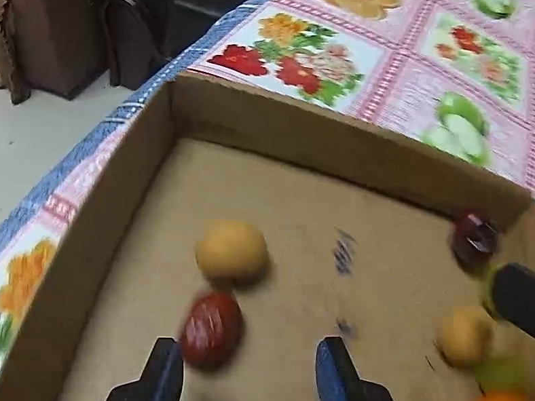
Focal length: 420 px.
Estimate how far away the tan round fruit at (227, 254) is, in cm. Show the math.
Real size: about 3.0 cm
Edge pixels: (195, 254), (269, 254)
Apparent size = 269 - 195 = 74 px
Depth = focal length * real size / apparent size = 420 * 3.0 / 74 = 17.0 cm
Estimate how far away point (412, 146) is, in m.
0.18
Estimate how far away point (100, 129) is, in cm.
22.6
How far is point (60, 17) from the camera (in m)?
1.03
